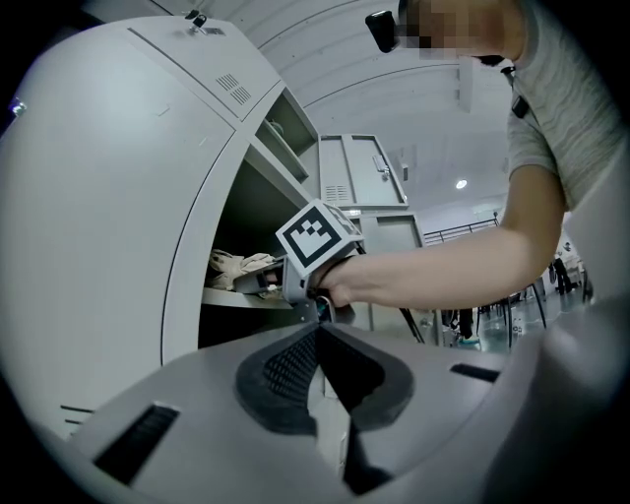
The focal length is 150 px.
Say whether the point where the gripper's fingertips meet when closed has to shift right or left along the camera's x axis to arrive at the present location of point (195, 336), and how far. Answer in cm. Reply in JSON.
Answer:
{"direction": "left", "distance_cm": 10.8}

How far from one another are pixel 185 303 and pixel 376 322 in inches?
12.40

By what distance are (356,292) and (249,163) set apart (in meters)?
0.25

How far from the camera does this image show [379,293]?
0.15 meters

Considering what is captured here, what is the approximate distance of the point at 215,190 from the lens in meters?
0.14

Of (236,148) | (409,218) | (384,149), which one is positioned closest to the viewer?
(236,148)

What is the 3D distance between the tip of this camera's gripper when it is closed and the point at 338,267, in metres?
0.07

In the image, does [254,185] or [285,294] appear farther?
[254,185]

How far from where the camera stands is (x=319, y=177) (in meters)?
0.46

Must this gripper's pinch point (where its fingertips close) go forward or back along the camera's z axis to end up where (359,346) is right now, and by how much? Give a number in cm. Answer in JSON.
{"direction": "back", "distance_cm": 3.9}

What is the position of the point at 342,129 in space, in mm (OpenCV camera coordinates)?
(277, -1263, 1256)

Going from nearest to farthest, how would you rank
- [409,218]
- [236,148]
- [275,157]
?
[236,148] < [275,157] < [409,218]

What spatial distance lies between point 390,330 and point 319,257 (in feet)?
0.82

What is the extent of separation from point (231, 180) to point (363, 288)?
201 mm

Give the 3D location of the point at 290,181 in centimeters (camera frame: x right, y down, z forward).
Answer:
(-4.7, -13.9, 27.4)

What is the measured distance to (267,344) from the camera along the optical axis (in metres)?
0.07

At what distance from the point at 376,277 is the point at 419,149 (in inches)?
168.17

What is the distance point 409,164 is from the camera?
314.2 cm

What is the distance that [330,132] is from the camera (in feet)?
4.26

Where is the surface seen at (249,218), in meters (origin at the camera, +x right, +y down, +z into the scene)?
(-0.182, -0.095, 0.387)

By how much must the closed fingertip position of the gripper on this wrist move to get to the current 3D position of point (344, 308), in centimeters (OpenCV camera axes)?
(3.2, 2.4, 8.6)

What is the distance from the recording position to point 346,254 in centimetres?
17.4

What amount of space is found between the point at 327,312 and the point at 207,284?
0.630ft

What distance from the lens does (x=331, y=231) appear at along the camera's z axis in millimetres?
150

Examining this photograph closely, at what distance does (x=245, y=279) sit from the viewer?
195 millimetres

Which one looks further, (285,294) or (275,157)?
(275,157)

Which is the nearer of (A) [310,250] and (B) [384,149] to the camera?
(A) [310,250]
